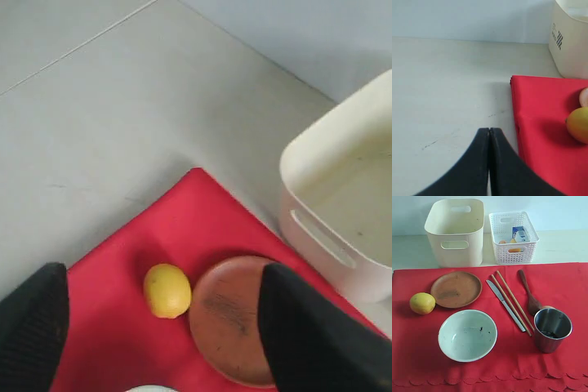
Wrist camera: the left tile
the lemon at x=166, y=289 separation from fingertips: 36.5 cm
